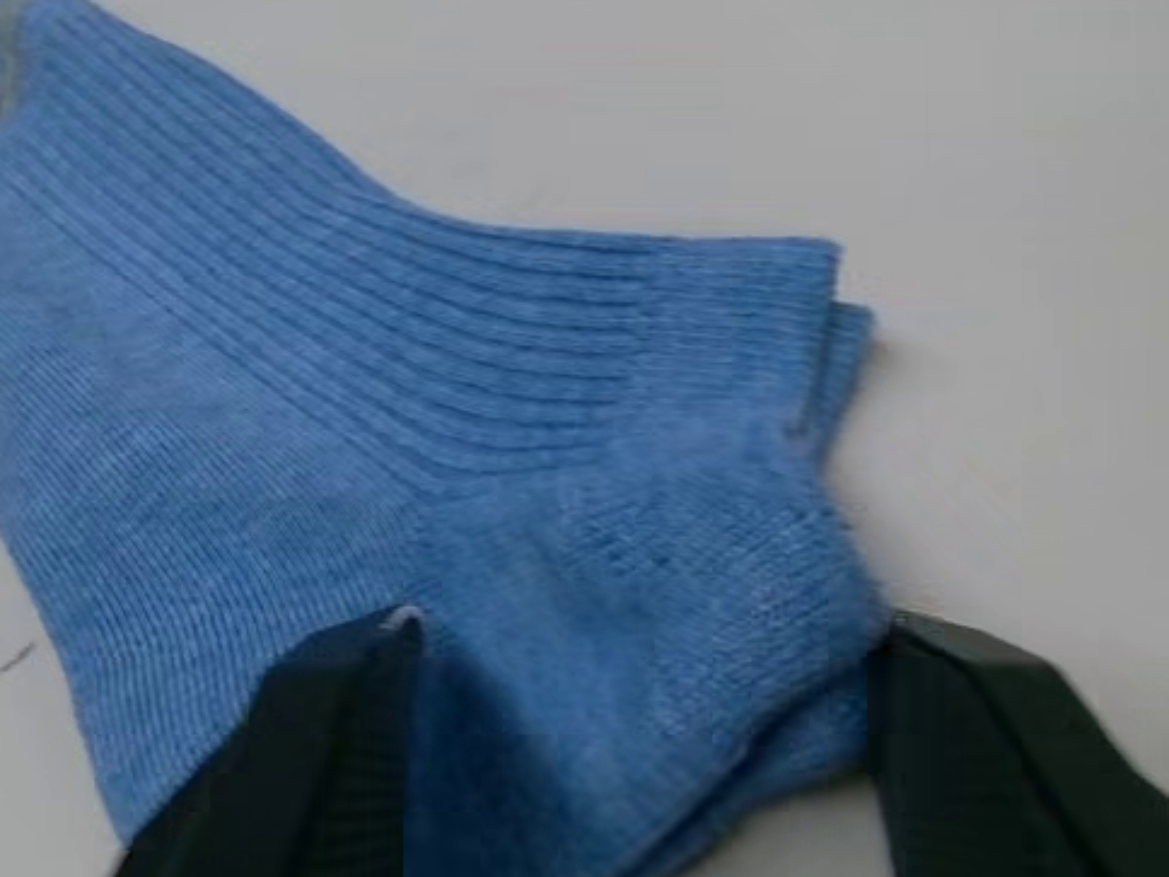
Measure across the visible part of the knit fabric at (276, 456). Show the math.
Physical size ≈ 9.3 cm
Edges: (33, 592), (670, 237)
Size in pixels = √((670 - 33)² + (592 - 237)²) = 729 px
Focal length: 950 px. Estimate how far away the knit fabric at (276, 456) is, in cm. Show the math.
Distance = focal length · physical size / size in pixels = 950 · 9.3 / 729 = 12.1 cm
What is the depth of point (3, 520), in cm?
12.7
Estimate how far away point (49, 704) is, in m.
0.111
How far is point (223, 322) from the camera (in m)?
0.139
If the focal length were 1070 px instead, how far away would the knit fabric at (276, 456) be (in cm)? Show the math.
Distance = focal length · physical size / size in pixels = 1070 · 9.3 / 729 = 13.7 cm
